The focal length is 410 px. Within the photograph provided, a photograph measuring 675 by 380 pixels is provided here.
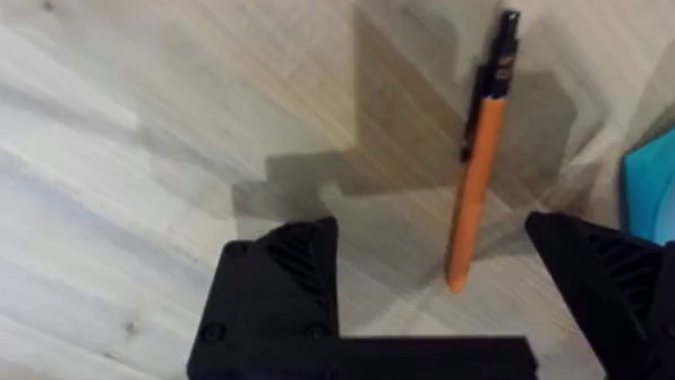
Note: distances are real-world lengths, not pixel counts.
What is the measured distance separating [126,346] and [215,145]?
5.43 inches

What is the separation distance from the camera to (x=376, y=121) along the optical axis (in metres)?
0.18

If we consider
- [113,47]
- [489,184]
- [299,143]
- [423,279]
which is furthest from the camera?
[423,279]

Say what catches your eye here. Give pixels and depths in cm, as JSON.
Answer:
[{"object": "orange pen", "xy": [478, 165], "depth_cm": 18.8}]

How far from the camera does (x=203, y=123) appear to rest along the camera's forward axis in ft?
0.57

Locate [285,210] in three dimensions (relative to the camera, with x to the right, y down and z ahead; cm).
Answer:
(-2.5, 1.0, 19.9)

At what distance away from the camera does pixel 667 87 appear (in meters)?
0.19

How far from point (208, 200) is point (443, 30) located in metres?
0.13

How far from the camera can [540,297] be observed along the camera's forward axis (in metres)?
0.25

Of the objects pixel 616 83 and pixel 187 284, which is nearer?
pixel 616 83

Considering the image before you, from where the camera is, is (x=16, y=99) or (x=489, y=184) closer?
(x=16, y=99)

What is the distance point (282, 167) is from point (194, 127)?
4.1 centimetres

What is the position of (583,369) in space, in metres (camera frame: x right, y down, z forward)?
(0.177, 0.129, 0.294)

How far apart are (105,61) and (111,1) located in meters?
0.02

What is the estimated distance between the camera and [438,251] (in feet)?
0.73

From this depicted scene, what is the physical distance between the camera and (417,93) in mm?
177

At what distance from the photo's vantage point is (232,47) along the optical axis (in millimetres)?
159

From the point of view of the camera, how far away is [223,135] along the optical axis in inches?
6.96
